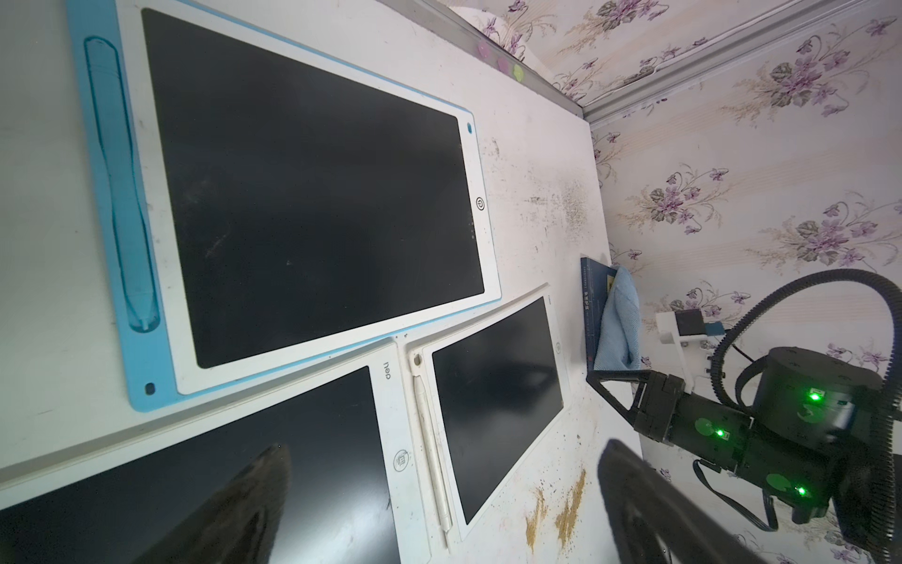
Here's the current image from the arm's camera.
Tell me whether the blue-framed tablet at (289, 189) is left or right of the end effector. I'm going with left.
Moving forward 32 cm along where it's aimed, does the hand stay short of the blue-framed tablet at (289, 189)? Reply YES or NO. NO
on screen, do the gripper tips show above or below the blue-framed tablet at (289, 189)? The gripper tips appear below the blue-framed tablet at (289, 189) in the picture.
